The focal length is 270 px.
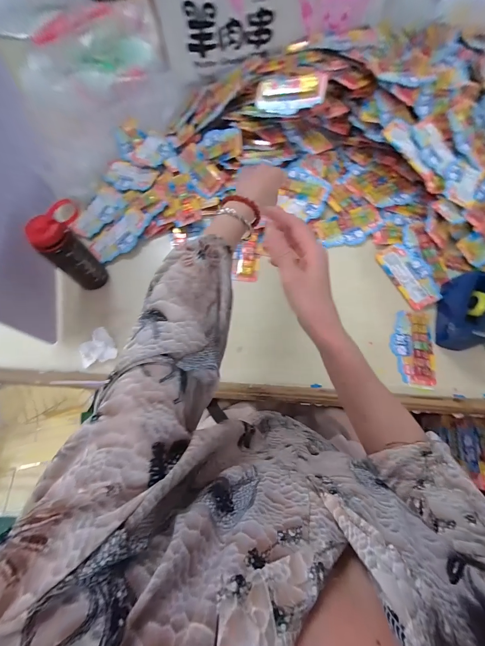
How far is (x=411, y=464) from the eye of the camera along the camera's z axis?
293 millimetres

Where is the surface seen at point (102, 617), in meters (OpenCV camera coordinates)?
(-0.066, 0.138, 0.126)

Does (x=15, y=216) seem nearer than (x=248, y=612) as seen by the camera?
No

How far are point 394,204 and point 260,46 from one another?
0.501m

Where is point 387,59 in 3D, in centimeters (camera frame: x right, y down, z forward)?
(31.5, -57.5, 58.4)

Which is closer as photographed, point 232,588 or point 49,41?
point 232,588

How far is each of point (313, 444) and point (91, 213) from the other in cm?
68.4

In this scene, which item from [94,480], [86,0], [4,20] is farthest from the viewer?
[86,0]

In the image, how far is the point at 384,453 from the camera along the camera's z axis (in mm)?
302

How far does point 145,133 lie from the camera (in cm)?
71.3

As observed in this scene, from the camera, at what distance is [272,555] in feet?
0.545

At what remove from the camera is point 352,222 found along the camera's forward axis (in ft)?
1.983

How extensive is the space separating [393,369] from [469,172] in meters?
0.461

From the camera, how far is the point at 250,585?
0.142 meters

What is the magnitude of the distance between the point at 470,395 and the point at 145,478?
0.588 metres

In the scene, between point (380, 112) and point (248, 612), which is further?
point (380, 112)

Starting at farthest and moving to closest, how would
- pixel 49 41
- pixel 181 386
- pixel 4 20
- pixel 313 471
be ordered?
pixel 4 20 → pixel 49 41 → pixel 313 471 → pixel 181 386

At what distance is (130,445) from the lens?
7.02 inches

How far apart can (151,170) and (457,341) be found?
771 mm

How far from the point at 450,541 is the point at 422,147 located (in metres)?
0.703

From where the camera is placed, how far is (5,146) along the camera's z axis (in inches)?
20.88

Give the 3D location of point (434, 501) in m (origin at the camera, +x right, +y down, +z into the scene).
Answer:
(0.172, 0.160, 0.240)

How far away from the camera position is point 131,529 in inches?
5.75
